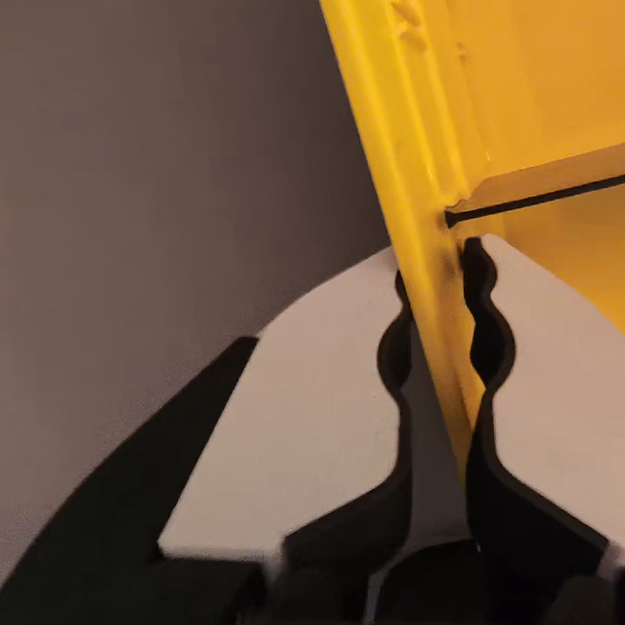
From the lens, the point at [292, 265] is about 23.3cm away.
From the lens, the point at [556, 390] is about 7.9cm away.
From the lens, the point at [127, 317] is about 27.0cm away.
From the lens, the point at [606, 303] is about 18.8cm away.
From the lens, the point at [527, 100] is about 17.6cm away.
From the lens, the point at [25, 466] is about 32.1cm away.
